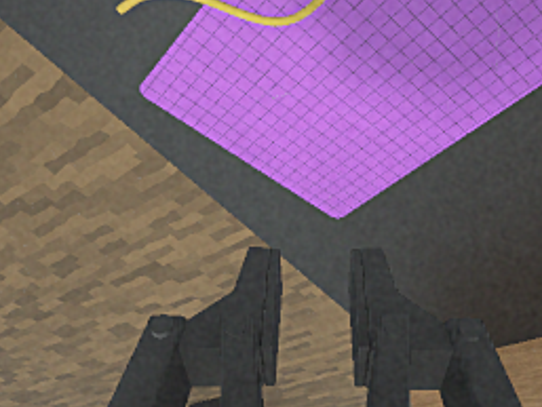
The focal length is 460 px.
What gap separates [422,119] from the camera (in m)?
0.42

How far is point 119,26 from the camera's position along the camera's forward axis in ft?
1.25

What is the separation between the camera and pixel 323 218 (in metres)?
0.53

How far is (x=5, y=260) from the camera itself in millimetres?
2157

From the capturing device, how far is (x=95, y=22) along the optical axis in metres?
0.38

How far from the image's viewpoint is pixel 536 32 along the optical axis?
343 mm

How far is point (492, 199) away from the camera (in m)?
0.49

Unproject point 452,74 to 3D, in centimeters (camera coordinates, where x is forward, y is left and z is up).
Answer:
(37.9, -15.8, 11.1)

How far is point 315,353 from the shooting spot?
258.6cm

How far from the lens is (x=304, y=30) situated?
0.36 m
